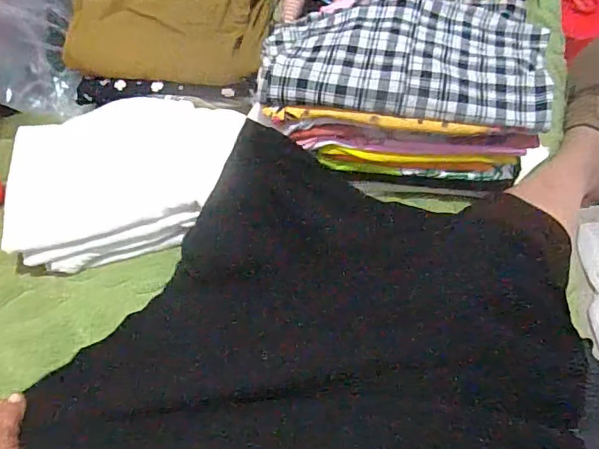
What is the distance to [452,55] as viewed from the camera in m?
0.488

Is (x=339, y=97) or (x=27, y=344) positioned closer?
(x=339, y=97)

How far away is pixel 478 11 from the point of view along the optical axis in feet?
1.733

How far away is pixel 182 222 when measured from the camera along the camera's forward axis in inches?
21.24

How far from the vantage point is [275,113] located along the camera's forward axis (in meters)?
0.499

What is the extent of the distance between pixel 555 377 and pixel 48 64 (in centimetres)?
71.9

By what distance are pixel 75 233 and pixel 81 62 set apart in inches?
9.06

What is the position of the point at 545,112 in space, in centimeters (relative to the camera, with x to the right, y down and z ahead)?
(23.8, -10.8, 44.7)

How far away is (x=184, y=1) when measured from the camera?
59.5cm

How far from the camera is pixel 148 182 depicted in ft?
1.925

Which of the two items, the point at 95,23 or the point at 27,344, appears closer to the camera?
the point at 27,344

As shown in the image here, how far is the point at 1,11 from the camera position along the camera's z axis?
60.5 centimetres

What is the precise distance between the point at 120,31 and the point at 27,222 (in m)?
0.263

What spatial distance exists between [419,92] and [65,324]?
0.456 m

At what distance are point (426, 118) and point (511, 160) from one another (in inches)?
4.68

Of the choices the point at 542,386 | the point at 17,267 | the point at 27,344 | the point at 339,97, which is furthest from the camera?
the point at 17,267

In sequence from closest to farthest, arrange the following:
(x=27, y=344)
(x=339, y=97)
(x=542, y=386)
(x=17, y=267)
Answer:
(x=542, y=386), (x=339, y=97), (x=27, y=344), (x=17, y=267)

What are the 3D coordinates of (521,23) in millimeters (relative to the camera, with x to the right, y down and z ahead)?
(250, -226, 520)

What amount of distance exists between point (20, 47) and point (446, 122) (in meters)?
0.555

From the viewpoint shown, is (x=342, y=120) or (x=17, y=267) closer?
(x=342, y=120)

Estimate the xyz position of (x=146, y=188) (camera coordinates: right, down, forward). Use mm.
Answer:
(-186, -43, 580)

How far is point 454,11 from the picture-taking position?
0.527 m

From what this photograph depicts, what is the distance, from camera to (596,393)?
40.0 cm
